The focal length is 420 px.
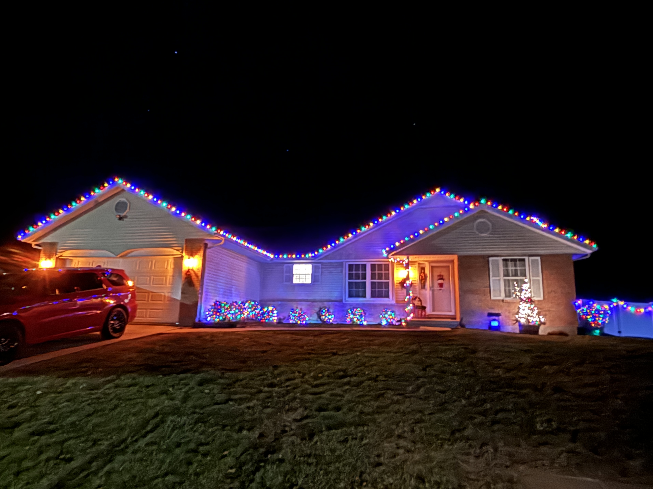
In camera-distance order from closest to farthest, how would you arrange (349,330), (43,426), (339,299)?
(43,426), (349,330), (339,299)

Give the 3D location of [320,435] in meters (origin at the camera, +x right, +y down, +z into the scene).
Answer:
(-0.07, 2.27, 5.07)

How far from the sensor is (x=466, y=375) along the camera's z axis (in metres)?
7.06

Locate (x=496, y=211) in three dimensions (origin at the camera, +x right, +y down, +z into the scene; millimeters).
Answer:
(5745, -1112, 14446)

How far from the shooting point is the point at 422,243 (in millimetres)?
14868

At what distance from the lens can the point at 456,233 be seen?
48.0 ft

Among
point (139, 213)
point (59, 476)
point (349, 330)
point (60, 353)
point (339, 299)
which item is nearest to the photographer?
point (59, 476)

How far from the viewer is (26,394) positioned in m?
6.33

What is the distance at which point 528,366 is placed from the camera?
7.54 m

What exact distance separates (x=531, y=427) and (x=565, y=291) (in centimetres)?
1000

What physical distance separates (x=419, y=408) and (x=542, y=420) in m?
1.50

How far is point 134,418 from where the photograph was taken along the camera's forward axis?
18.3 feet

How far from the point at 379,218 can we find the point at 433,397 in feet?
39.5

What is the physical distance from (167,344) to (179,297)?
14.2ft

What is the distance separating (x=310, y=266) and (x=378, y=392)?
12.3 meters

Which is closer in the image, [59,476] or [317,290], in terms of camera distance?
[59,476]

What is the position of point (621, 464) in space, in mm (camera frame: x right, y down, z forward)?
(3049, 2277, 4473)

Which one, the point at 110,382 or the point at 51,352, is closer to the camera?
the point at 110,382

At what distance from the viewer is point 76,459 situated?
474cm

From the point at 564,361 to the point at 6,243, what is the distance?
109 feet

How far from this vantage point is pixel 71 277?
31.9ft

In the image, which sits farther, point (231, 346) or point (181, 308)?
point (181, 308)

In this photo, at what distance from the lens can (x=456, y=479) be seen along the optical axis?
4227 millimetres
